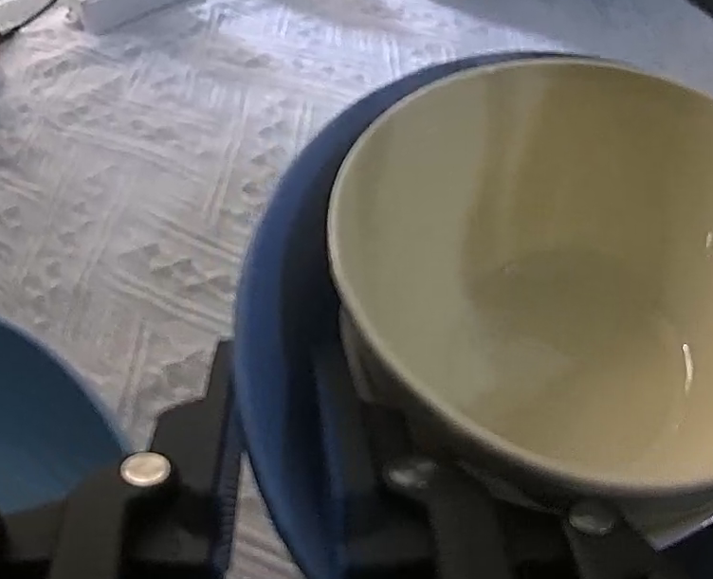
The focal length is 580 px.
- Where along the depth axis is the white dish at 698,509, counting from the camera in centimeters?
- Approx. 8.2 cm.
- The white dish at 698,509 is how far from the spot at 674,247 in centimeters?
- Approx. 9.4 cm.
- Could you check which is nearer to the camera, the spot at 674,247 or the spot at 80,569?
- The spot at 80,569.
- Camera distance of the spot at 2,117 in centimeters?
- Approx. 26.3 cm.
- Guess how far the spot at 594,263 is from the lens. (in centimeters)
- Approx. 16.5 cm.
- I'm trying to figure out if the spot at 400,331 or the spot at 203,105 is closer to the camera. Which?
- The spot at 400,331.
